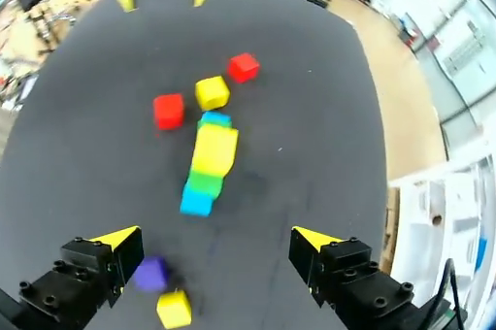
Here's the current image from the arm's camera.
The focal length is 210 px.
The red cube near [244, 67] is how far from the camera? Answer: Approx. 26.5 cm
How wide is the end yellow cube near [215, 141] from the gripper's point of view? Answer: Approx. 3.2 cm
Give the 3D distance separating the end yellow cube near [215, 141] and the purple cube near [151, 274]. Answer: Approx. 14.9 cm
